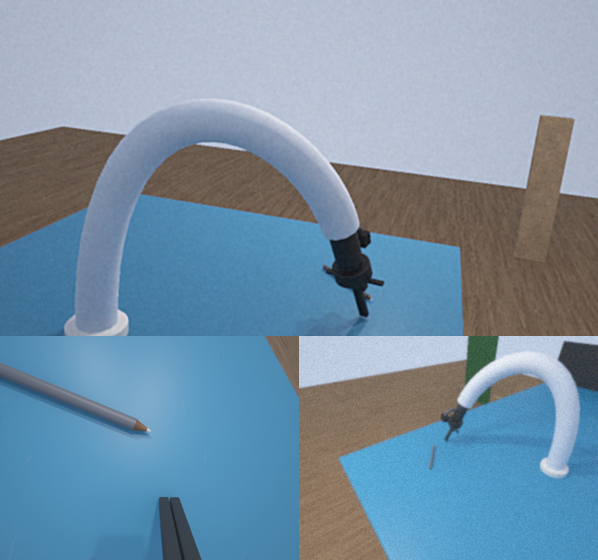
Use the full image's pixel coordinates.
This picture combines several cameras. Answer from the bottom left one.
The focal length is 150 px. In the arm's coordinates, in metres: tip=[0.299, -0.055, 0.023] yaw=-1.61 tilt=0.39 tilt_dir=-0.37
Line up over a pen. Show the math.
Pen: at (71, 398)
Spot straight below the gripper: (167, 501)
Gap right in the picture ≈ -0.074 m
Gap up in the picture ≈ 0.074 m
Picture right, in the arm's axes = (cos(yaw), sin(yaw)) = (cos(-1.61), sin(-1.61)) = (-0.039, -0.999)
Picture up, in the arm's axes = (-sin(yaw), cos(yaw)) = (0.999, -0.039)
Move = gap right × picture right + gap up × picture up = -0.074 × (-0.039, -0.999) + 0.074 × (0.999, -0.039) = (0.077, 0.071) m
Target = tip + move = (0.299, -0.055) + (0.077, 0.071) = (0.376, 0.016) m
Length of the move = √(0.077² + 0.071²) = 0.105 m
Lined up before the move (within 0.02 m)? 0.105 ≥ 0.02, so no
